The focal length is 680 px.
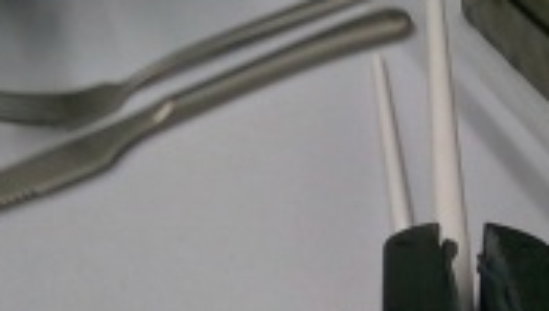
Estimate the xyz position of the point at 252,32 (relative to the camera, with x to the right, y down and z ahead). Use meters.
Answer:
(-0.008, -0.053, 0.314)

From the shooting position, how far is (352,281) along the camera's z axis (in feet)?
0.708

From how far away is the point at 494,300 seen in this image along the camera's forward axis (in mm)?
82

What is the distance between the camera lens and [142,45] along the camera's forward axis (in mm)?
330

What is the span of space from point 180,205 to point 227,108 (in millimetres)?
50

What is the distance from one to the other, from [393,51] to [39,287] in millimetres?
163

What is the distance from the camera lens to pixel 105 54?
33.2cm

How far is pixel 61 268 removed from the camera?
0.249 m

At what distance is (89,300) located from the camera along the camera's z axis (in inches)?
9.33

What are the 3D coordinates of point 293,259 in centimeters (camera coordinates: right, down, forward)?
(0.7, 3.5, 22.7)

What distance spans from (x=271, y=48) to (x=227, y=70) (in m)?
0.023

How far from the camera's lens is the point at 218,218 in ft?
0.813

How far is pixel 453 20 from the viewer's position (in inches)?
11.55

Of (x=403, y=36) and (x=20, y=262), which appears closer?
(x=20, y=262)

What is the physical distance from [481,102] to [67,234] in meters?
0.161

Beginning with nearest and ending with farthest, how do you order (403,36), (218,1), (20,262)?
(20,262) < (403,36) < (218,1)
